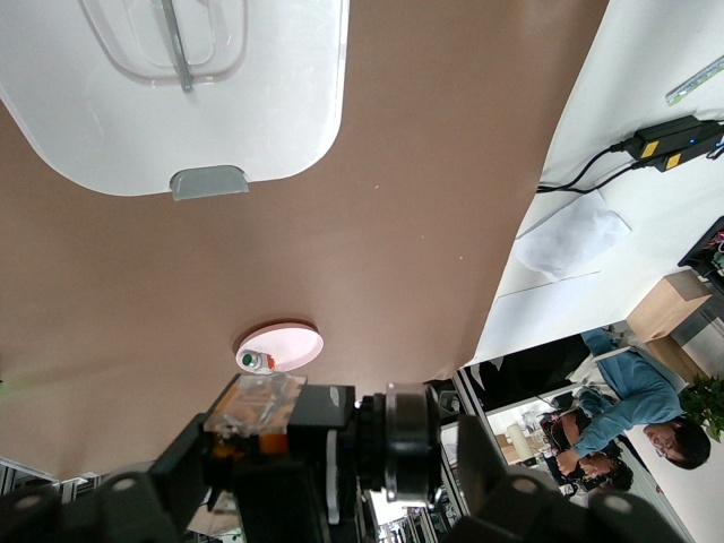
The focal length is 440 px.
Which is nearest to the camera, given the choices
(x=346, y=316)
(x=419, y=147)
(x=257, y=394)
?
(x=257, y=394)

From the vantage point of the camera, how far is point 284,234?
67.0 centimetres

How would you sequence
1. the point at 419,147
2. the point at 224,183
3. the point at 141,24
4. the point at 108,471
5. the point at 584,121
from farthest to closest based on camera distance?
the point at 108,471 > the point at 584,121 > the point at 419,147 > the point at 224,183 > the point at 141,24

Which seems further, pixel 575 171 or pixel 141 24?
pixel 575 171

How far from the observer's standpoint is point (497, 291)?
3.353 feet

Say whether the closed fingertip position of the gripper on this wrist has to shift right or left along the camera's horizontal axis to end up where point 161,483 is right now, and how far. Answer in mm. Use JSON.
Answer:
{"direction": "left", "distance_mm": 43}

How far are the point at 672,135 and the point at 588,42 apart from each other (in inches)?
11.24

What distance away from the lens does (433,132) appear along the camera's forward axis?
1.958 ft

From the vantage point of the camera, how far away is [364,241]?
0.73 metres

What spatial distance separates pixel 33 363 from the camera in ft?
2.43

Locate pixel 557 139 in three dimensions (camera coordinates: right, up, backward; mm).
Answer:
(301, 215, -686)

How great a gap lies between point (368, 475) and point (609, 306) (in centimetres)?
136.1

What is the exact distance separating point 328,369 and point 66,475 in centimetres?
75.4

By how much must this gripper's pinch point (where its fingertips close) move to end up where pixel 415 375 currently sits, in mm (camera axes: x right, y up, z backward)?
(153, -218, -1084)

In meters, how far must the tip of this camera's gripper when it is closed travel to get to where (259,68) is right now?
0.27

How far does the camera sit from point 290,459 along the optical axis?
0.417ft

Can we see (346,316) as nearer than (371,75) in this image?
No

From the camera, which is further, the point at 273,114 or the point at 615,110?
the point at 615,110

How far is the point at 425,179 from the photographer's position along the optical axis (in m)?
0.66

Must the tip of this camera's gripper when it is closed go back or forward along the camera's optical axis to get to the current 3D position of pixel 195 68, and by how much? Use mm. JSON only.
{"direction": "forward", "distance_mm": 136}

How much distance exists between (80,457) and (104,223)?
821 millimetres

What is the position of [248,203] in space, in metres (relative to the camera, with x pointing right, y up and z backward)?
(-0.161, 0.101, -0.602)

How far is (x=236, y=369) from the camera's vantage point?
943 mm

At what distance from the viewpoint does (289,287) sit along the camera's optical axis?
2.539ft

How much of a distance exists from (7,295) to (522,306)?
3.401 ft

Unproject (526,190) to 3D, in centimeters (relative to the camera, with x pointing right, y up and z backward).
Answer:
(27.6, 14.7, -74.9)

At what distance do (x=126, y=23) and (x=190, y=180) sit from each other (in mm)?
124
